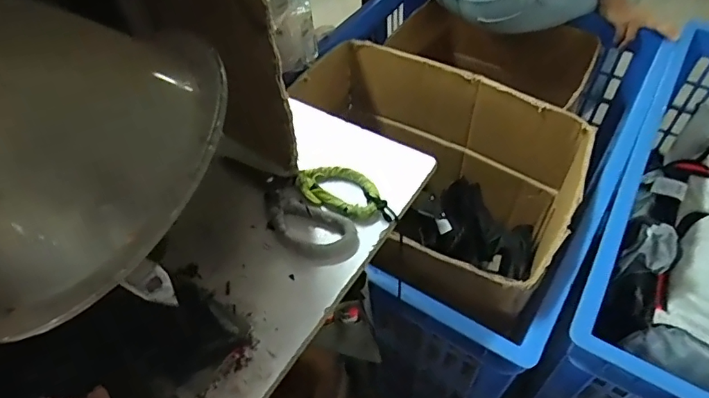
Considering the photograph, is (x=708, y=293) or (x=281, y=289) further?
(x=708, y=293)

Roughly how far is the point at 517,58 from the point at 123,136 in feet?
3.739

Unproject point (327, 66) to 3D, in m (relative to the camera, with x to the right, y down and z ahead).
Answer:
(-0.050, -0.245, 0.899)

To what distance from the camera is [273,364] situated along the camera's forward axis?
1.342 ft

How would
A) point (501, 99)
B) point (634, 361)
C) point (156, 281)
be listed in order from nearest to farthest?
point (156, 281) → point (634, 361) → point (501, 99)

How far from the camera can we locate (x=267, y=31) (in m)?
0.383

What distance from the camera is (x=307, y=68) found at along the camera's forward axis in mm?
915

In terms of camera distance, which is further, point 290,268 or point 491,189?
point 491,189

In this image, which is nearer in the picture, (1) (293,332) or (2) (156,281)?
(2) (156,281)

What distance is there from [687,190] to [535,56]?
446 mm

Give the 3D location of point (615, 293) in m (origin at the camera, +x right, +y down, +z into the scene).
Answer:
(0.423, 0.154, 0.796)

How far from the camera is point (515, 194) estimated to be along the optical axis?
991 millimetres

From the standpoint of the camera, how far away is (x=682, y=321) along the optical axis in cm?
74.2

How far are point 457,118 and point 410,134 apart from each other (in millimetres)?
117

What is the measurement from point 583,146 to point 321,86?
1.509 feet

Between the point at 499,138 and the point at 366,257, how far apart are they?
1.806 ft

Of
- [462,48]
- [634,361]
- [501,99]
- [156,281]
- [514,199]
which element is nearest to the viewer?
[156,281]

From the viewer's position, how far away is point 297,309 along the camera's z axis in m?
0.441

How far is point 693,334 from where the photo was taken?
28.16 inches

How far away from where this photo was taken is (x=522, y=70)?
48.33 inches

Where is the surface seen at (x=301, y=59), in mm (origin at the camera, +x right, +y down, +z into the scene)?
(-101, -264, 919)

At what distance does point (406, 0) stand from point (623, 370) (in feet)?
3.057

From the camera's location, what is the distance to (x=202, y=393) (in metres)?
0.396
